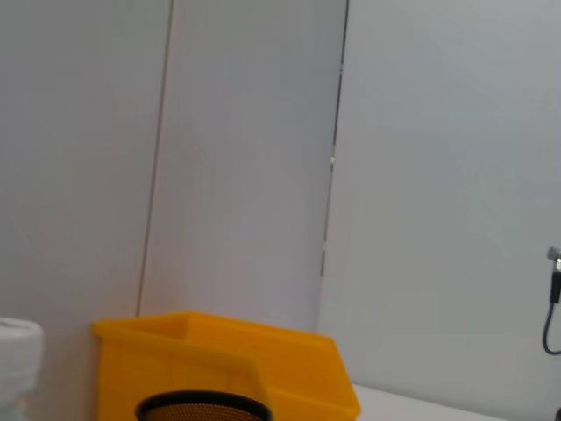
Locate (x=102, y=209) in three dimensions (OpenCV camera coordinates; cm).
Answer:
(-15.9, -0.3, 49.7)

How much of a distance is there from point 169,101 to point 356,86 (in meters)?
0.411

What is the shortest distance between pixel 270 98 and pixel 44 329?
16.38 inches

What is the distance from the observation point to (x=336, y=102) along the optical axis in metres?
0.892

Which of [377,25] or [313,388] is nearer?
[313,388]

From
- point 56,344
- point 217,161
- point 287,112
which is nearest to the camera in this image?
point 56,344

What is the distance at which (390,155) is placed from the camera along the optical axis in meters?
0.842

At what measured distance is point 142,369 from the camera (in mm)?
464

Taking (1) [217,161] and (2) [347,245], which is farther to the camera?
(2) [347,245]

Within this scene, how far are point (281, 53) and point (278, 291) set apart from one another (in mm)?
338

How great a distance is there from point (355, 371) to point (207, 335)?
348 millimetres

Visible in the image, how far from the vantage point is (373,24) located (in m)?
0.876

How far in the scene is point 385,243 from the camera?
0.833 metres

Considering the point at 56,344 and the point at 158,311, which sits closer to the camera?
the point at 56,344

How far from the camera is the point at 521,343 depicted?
728 mm

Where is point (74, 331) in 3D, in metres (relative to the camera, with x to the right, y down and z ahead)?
(-0.178, 0.106, 0.479)

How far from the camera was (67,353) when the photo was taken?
1.560 feet

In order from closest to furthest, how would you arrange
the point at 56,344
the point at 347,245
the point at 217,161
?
the point at 56,344 → the point at 217,161 → the point at 347,245

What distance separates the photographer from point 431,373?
2.570 ft

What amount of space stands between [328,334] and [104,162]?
0.507 meters

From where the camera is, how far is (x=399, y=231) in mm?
824

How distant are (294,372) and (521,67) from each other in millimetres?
542

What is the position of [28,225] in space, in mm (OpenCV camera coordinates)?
(-198, 11, 434)
